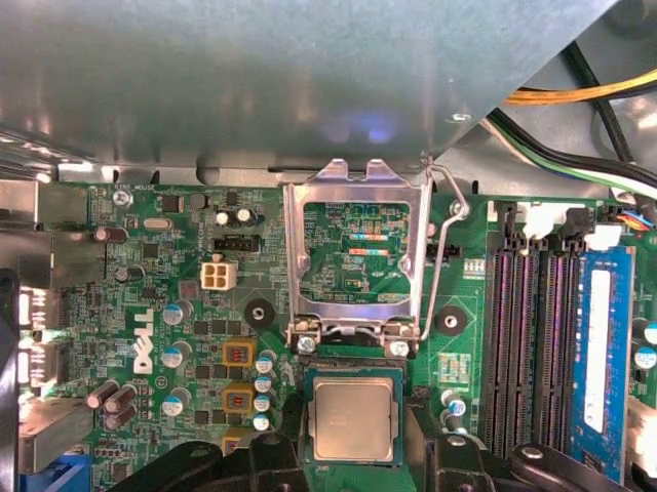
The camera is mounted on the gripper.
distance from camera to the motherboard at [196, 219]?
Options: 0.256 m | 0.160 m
0.160 m
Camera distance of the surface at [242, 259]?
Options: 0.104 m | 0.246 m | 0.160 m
0.160 m
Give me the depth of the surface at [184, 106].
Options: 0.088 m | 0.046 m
0.088 m
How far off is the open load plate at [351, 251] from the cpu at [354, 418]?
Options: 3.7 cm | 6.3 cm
6.3 cm
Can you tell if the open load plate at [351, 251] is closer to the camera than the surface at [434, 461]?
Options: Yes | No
No
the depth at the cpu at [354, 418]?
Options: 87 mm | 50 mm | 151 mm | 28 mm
151 mm
